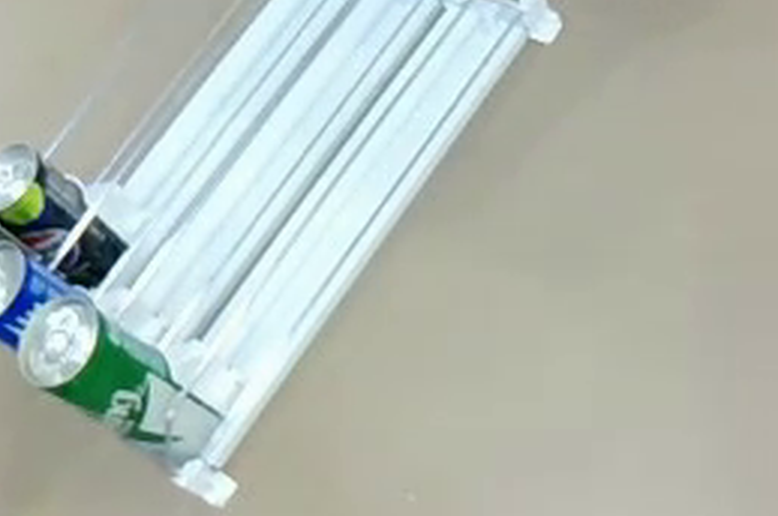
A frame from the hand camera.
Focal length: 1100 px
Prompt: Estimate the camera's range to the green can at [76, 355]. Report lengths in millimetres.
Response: 545 mm

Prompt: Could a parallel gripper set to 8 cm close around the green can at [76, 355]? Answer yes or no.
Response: yes

